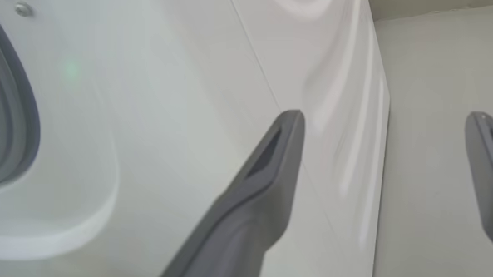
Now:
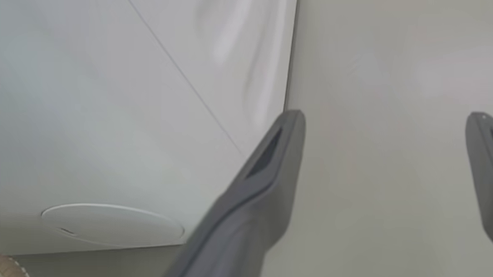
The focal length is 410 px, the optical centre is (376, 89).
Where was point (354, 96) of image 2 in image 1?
[439, 219]
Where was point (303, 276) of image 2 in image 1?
out of view
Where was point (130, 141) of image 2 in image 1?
[287, 265]
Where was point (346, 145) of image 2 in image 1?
[433, 267]
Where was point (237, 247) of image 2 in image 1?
on the gripper
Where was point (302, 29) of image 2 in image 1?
[391, 151]
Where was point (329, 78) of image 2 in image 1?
[416, 200]
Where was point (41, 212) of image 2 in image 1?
out of view
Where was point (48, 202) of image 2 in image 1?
out of view
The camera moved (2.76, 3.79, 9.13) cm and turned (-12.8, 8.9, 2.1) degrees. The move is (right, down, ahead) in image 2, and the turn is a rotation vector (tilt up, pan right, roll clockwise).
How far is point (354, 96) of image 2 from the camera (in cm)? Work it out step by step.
In image 1: (439, 219)
Lens distortion: small
Without the rotation = (439, 219) rotated by (12.8, -8.9, -2.1) degrees = (376, 121)
Disparity in y = 121 - 96 = 25 px
Pixels from centre = 121 - 89 = 32 px
Depth = (focal length × move down - pixels from centre × move ahead) / disparity = (410 × 3.79 - 32 × 9.13) / 25 = (1553.9 - 292.16) / 25 = 1261.74 / 25 = 50.5 cm
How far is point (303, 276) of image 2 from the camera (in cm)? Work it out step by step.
In image 1: out of view, so can't triangulate
Depth by eye ≈ 37.5 cm
